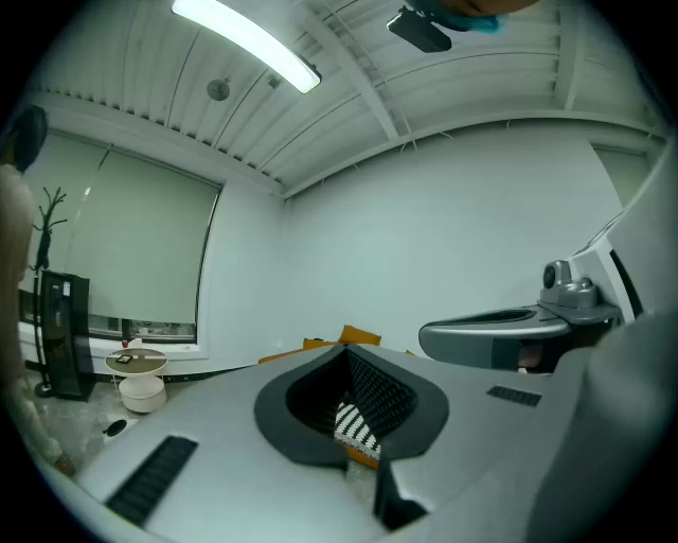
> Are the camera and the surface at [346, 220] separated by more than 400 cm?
no
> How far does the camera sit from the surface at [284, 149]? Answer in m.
About 1.700 m.
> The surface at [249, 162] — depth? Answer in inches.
Its depth is about 73.7 in.
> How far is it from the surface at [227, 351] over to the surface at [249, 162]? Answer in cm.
roughly 258.8 cm
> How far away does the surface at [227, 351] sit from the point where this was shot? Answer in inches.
Looks like 64.2 in.
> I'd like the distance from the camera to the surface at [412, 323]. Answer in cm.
118.4 cm or so.
